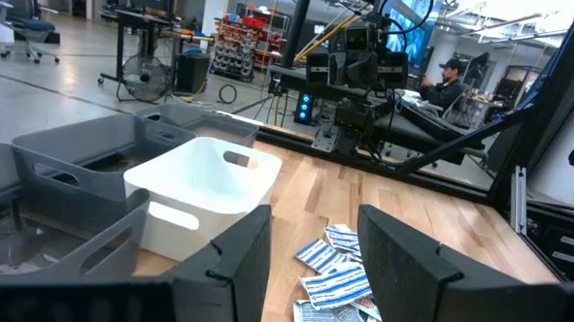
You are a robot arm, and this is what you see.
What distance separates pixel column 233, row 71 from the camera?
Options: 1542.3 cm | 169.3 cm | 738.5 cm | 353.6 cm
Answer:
353.6 cm
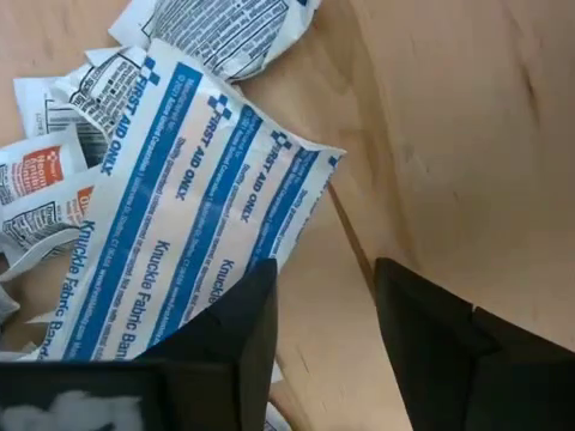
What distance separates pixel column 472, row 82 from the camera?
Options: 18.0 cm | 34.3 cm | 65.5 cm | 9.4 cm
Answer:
9.4 cm
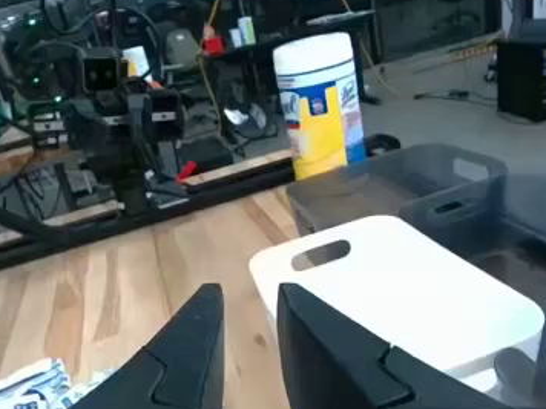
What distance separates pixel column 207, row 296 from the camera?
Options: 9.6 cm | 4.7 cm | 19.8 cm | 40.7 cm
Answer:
9.6 cm
